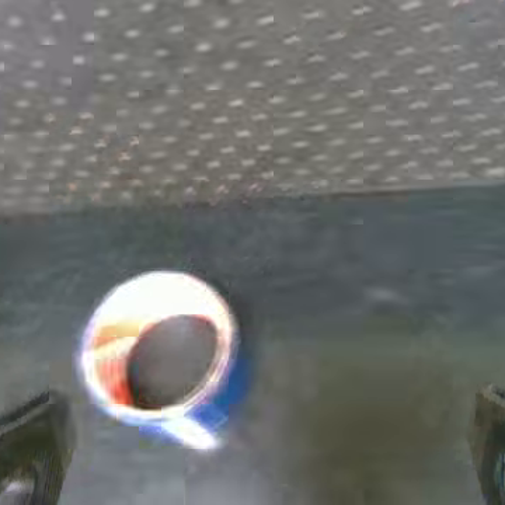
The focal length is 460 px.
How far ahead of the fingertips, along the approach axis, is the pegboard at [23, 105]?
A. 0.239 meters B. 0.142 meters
A
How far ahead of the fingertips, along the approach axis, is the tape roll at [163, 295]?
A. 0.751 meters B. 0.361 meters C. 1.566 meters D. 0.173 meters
D
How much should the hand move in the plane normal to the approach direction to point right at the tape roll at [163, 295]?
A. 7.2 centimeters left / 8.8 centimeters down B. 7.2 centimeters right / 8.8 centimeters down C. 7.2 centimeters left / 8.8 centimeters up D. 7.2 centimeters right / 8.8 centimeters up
A
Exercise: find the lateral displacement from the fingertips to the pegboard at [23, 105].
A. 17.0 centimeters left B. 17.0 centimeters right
A
